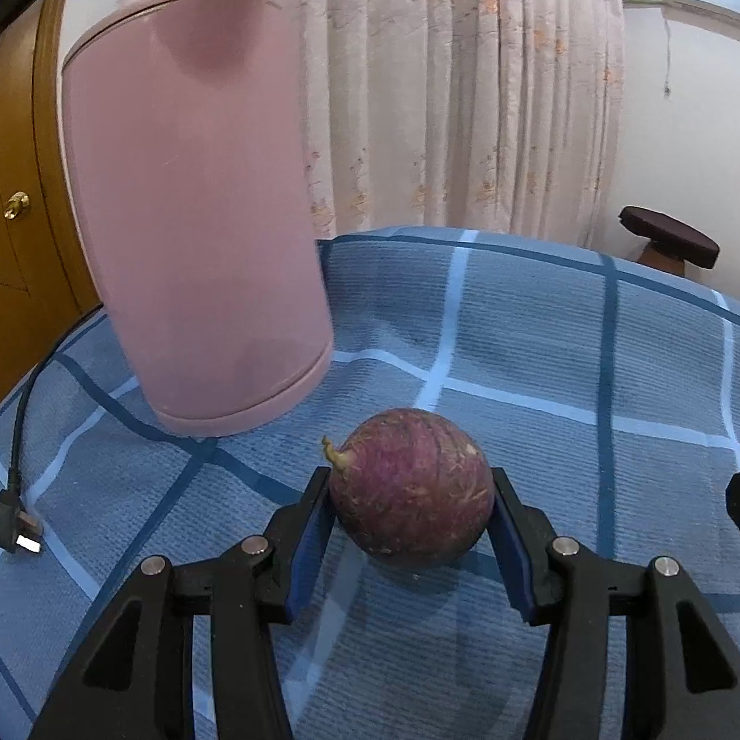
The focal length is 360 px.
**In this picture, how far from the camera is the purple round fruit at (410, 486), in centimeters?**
8.4 cm

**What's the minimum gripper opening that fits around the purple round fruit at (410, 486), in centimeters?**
4.3 cm

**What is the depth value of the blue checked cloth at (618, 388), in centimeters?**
19.2 cm

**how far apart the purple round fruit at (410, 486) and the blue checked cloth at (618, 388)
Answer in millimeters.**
169 mm

